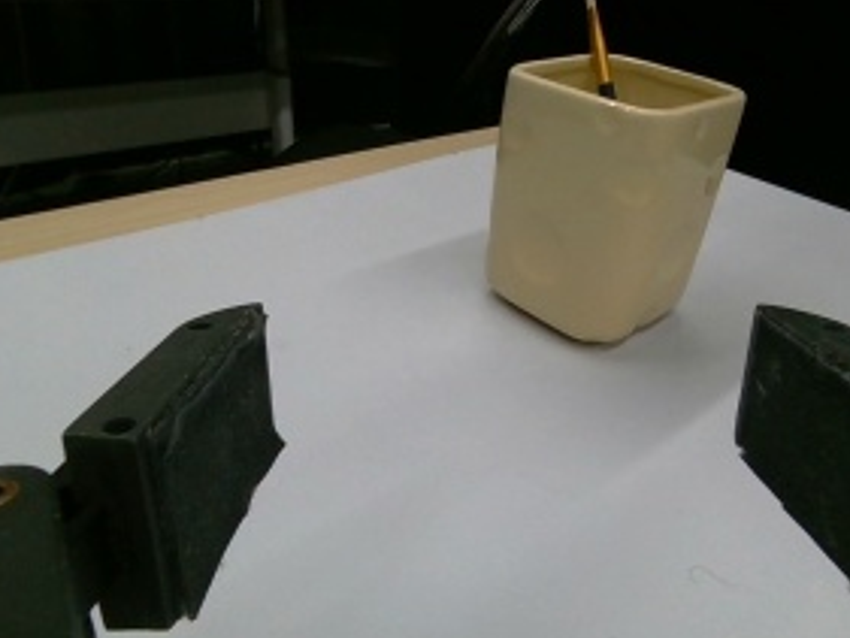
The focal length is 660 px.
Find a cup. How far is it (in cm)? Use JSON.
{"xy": [612, 164], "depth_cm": 25.1}
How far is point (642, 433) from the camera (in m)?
0.259
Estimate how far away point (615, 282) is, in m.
0.278
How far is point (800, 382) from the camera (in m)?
0.092
